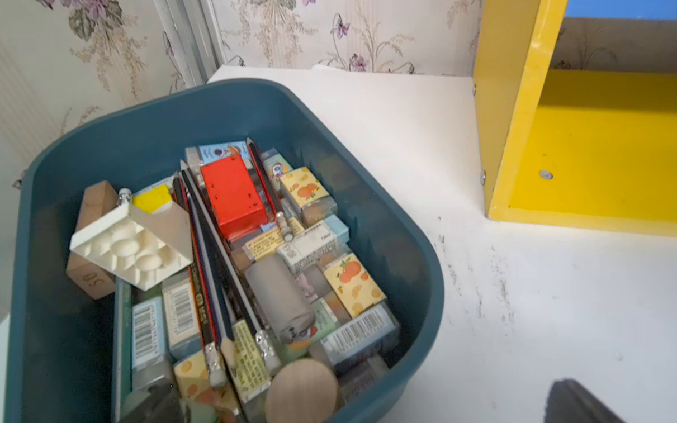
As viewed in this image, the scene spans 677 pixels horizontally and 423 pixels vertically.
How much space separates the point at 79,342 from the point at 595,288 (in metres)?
0.28

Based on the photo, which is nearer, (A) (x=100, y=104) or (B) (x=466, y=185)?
(B) (x=466, y=185)

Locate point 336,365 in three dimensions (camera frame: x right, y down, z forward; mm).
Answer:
(0, 67, 181)

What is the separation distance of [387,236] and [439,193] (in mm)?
104

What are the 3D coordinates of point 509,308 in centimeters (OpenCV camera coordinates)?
(10.0, 5.2, 21.4)

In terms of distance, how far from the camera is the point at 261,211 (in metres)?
0.24

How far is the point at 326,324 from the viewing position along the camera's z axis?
19.8 centimetres

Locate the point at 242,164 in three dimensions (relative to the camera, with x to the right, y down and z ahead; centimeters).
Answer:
(-6.6, -3.2, 27.0)

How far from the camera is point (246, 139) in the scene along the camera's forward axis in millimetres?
307

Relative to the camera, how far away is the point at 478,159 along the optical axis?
30.2cm

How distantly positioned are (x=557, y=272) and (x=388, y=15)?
1.027 ft

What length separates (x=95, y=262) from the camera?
0.665 ft

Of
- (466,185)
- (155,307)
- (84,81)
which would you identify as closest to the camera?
(155,307)

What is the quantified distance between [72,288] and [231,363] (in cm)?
10.1

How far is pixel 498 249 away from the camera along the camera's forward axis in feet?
0.79

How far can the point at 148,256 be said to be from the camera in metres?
0.21

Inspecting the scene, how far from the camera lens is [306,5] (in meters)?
0.42

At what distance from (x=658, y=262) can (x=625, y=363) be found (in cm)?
7.7

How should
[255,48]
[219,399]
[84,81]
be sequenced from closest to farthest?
[219,399] < [84,81] < [255,48]

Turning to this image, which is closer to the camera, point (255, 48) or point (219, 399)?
point (219, 399)

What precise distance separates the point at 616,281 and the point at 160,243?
26.5 centimetres

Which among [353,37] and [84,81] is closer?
[84,81]

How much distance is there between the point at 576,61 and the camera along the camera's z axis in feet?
1.26
